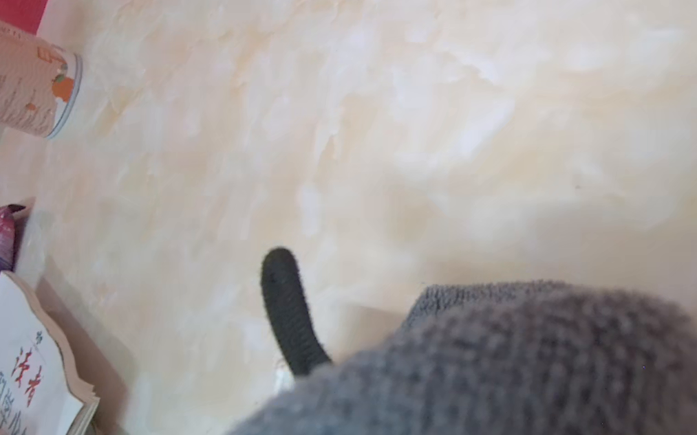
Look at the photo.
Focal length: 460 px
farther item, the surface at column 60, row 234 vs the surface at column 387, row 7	surface at column 60, row 234
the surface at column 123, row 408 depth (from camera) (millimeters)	281
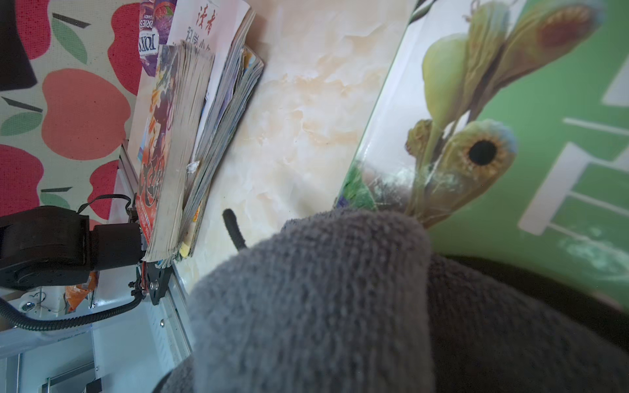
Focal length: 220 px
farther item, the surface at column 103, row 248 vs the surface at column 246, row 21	surface at column 103, row 248
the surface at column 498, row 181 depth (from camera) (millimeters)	71
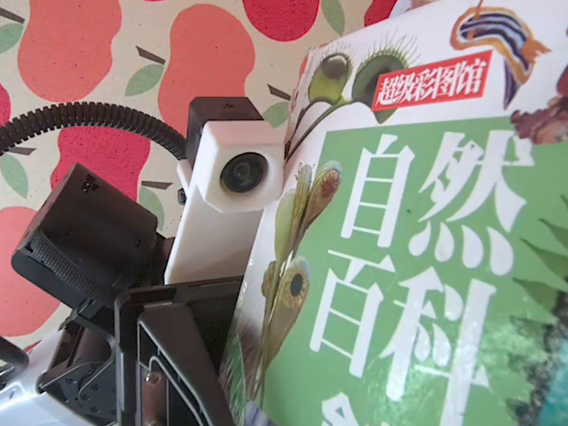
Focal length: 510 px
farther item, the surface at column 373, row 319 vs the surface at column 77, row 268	surface at column 77, row 268
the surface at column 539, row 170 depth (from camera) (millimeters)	112
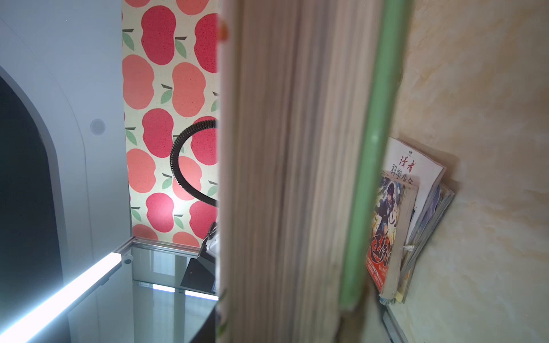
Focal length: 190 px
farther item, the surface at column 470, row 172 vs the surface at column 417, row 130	surface at column 417, row 130
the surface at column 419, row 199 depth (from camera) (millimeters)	327
